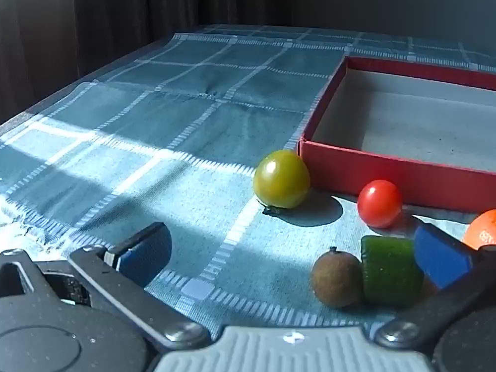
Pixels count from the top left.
Input: After mirroring the image left-to-right, which would appear higher, the yellow-green tomato at (281, 180) or the small brown fruit at (337, 276)?
Output: the yellow-green tomato
Input: Which side should I shove the red cherry tomato at (381, 198) from, left or right, so it slides out of the frame across the more distant side edge?
Output: right
Input: Of the two upright gridlines in a rule-of-thirds overlay, which one, left or right, is more distant from the red cherry tomato at (381, 198)?
Output: left
